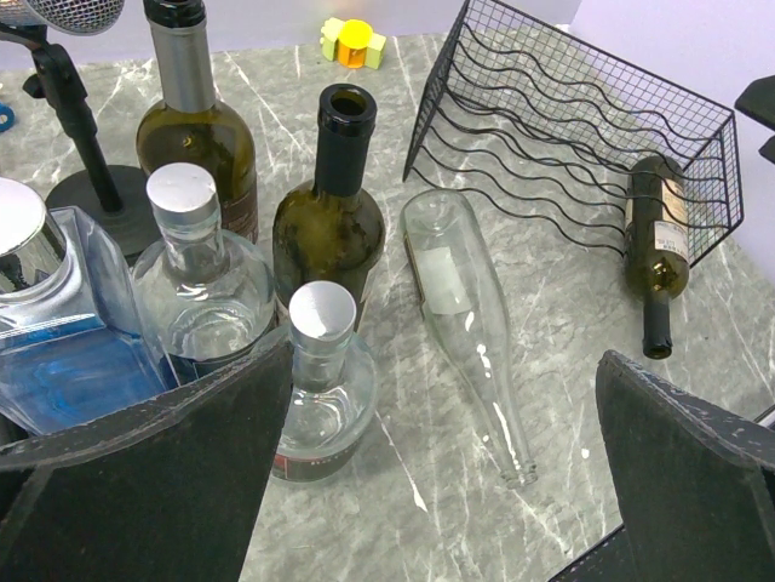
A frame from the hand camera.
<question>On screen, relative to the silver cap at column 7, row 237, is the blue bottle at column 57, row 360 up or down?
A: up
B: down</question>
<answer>B: down</answer>
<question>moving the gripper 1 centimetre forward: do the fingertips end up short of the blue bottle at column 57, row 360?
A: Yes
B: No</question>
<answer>A: Yes</answer>
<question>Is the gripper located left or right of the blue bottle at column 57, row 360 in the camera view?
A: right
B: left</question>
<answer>A: right</answer>
